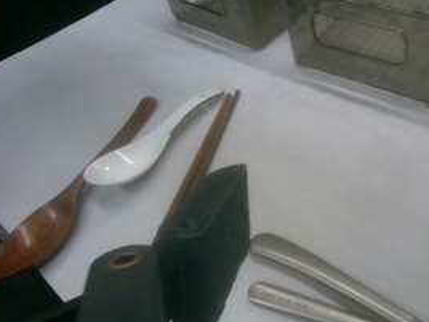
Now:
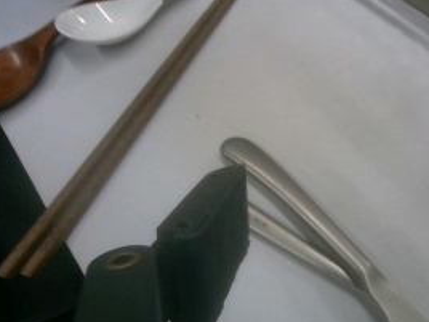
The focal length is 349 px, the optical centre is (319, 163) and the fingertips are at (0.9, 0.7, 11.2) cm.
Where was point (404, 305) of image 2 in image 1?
out of view
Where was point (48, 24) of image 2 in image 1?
[77, 177]
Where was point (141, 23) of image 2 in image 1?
[155, 157]
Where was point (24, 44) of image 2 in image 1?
[58, 199]
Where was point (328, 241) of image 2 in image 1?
[366, 304]
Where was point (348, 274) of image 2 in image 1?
out of view
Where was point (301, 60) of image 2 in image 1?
[298, 153]
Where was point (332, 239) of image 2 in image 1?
[369, 302]
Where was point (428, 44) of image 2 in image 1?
[400, 114]
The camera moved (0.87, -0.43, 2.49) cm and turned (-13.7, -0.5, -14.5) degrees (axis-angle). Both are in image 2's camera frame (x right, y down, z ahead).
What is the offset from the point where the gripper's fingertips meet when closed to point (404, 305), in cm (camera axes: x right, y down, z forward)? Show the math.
In image 1: out of view, so can't triangulate
Depth by eye ~ 16.1 cm
Right of the camera = (x - centre x) * depth / focal length = (404 - 319) * 16.1 / 349 = 3.9 cm
Down from the camera = (y - centre y) * depth / focal length = (305 - 163) * 16.1 / 349 = 6.6 cm
Offset = (right, down, depth) - fingertips = (3.9, 6.6, 16.1) - (0.9, 0.7, 11.2) = (3.0, 5.9, 4.9) cm
Between the fingers? no
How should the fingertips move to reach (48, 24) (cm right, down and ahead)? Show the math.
In image 1: (77, 177)
Lens distortion: small
With the camera's turn undone = (77, 177) rotated by (13.7, 0.5, 14.5) degrees = (87, 30)
Disparity in x = 87 - 48 = 39 px
Pixels from centre = 87 - 319 = -232 px
Depth = (focal length * move right - pixels from centre * move ahead) / disparity = (349 * 0.87 - (-232) * 2.49) / 39 = (303.63 - (-577.68)) / 39 = 881.31 / 39 = 22.6 cm
Right of the camera ~ -17.7 cm
Down from the camera ~ -9.1 cm
Offset = (right, down, depth) - fingertips = (-17.7, -9.1, 22.6) - (0.9, 0.7, 11.2) = (-18.6, -9.8, 11.4) cm
Between the fingers? no
